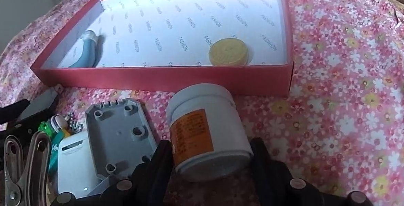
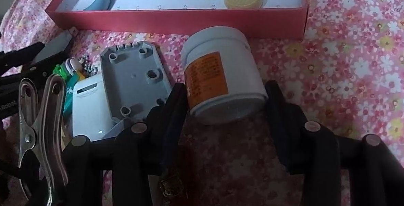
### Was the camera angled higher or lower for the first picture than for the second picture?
higher

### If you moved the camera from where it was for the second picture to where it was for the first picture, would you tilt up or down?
up

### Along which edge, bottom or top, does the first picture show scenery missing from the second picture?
top

